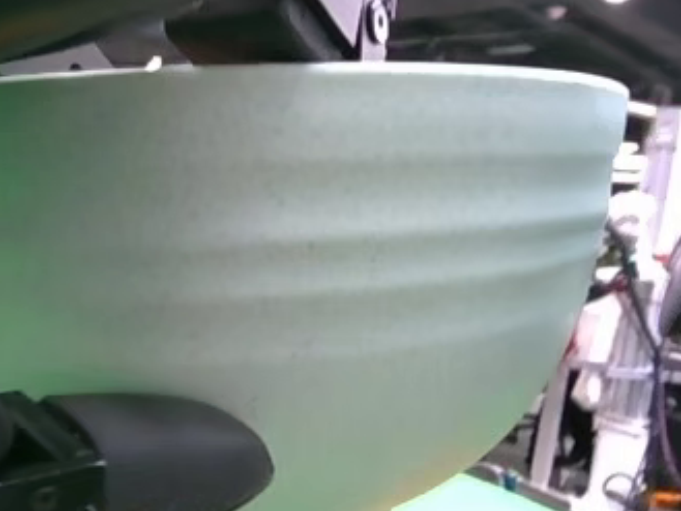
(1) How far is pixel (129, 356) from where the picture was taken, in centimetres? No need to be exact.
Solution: approx. 10 cm
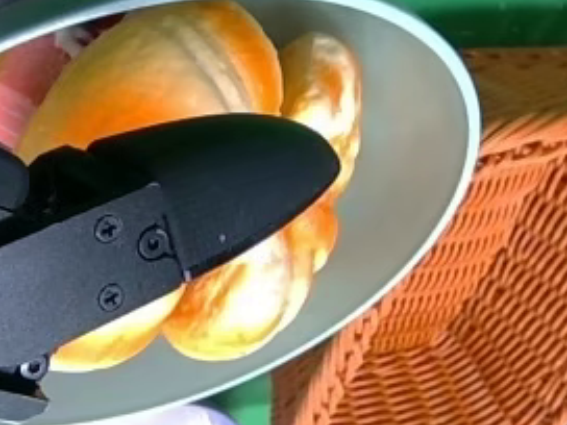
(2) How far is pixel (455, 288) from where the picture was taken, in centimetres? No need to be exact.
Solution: approx. 50 cm
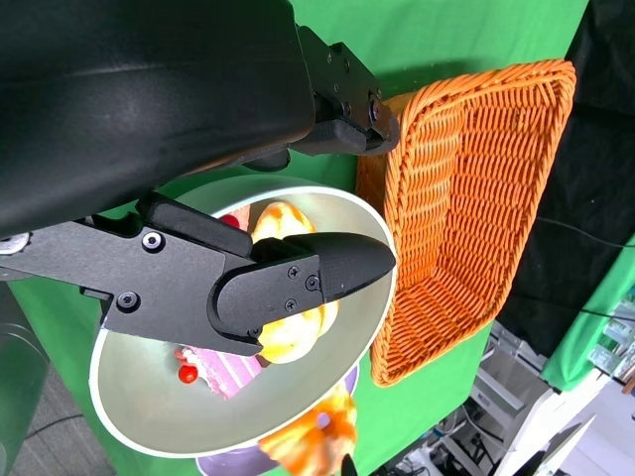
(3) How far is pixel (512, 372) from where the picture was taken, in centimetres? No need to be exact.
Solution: approx. 299 cm
